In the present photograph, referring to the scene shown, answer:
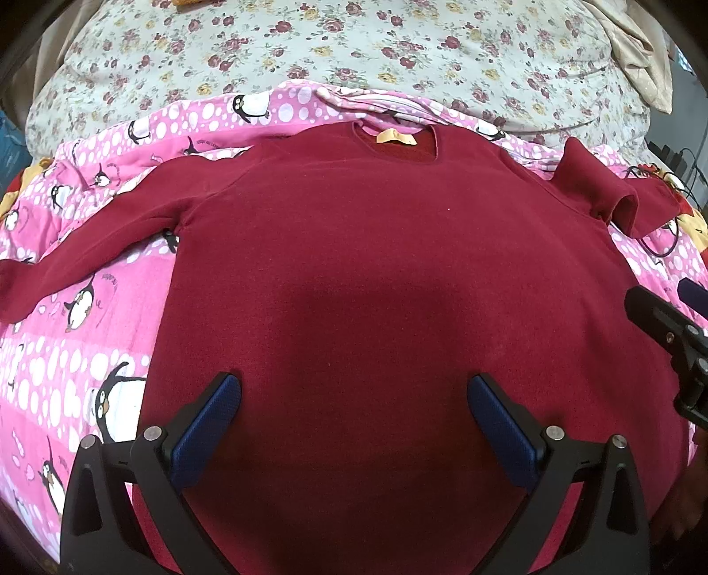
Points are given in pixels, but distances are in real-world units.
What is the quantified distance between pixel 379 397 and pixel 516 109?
443 millimetres

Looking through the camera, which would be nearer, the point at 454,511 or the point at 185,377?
the point at 454,511

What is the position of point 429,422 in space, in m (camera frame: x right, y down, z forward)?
(0.029, 0.049, 0.095)

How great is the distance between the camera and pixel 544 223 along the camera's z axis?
0.185m

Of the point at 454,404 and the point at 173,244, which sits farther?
the point at 173,244

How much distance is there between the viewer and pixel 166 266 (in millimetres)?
144

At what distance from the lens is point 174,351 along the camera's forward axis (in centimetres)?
10.2

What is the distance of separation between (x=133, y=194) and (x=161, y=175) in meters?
0.037

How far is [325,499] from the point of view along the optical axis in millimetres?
77

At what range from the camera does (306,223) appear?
0.161 metres

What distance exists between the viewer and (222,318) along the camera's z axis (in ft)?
0.381

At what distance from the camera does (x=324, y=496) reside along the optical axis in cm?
7.7

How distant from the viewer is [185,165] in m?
0.210

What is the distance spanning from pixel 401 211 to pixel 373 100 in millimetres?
192

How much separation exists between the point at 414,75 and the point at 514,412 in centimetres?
39.3

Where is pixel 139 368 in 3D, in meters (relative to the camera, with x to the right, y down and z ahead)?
(-0.106, 0.035, 0.100)

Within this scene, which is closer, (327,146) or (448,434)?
(448,434)

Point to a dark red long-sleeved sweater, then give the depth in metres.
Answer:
[376,274], 0.138 metres

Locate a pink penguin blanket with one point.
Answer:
(84, 309)
